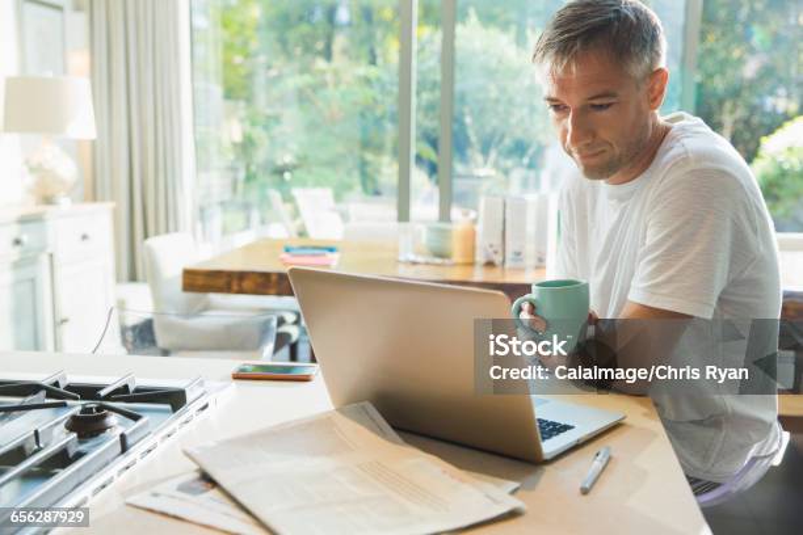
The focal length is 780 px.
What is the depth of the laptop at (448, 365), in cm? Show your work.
Edges: (308, 337), (624, 415)
Physical span parallel to the image plane ≈ 36.4 cm
Apparent span = √((624 − 308)² + (415 − 337)²) = 325 px
Depth = focal length × physical span ÷ apparent span = 780 × 36.4 ÷ 325 = 87.4 cm
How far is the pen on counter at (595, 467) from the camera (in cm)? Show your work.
Edges: (608, 446), (581, 494)
Physical span parallel to the image plane ≈ 5.7 cm
Apparent span = √((608 − 581)² + (494 − 446)²) = 55 px
Depth = focal length × physical span ÷ apparent span = 780 × 5.7 ÷ 55 = 80.8 cm
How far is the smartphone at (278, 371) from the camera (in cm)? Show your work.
Edges: (233, 371), (315, 373)
Physical span parallel to the image plane ≈ 12.8 cm
Apparent span = √((315 − 233)² + (373 − 371)²) = 82 px
Depth = focal length × physical span ÷ apparent span = 780 × 12.8 ÷ 82 = 121.8 cm
